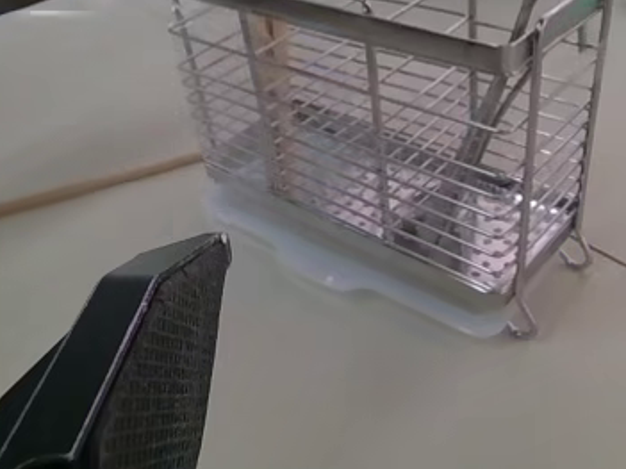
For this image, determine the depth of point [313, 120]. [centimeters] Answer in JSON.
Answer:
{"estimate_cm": 36.9}
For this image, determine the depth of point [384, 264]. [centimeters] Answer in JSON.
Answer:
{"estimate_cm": 34.1}
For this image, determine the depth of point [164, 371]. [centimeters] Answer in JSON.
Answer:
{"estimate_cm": 7.5}
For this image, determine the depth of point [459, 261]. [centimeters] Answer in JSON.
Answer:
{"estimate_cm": 32.7}
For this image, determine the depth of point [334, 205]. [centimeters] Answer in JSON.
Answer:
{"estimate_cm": 36.4}
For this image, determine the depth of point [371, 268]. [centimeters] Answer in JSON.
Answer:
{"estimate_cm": 34.7}
